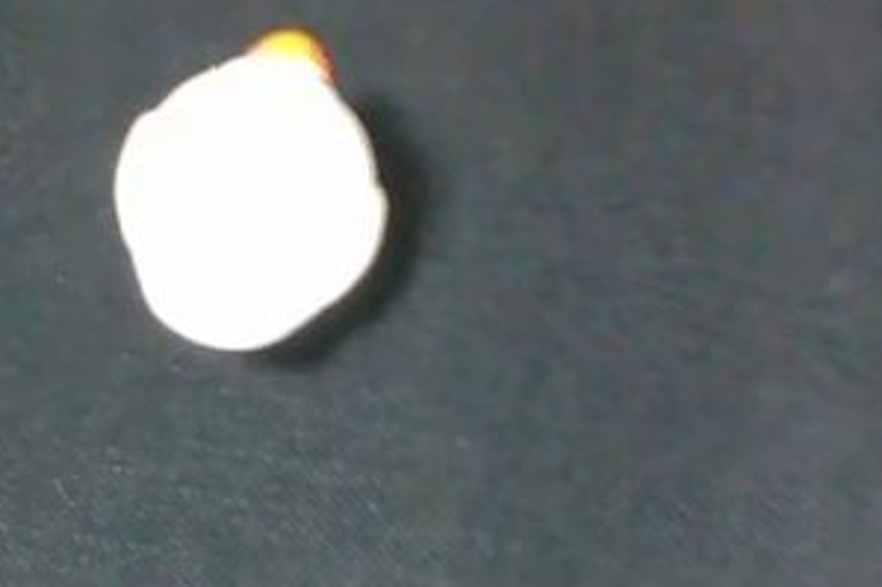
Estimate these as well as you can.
open gripper how much for the small cream-white glossy figurine at pixel (252, 205)?
1) 46 mm 2) 81 mm

1) 46 mm

What's the depth of the small cream-white glossy figurine at pixel (252, 205) in this frame?
1) 589 mm 2) 314 mm 3) 167 mm

2) 314 mm

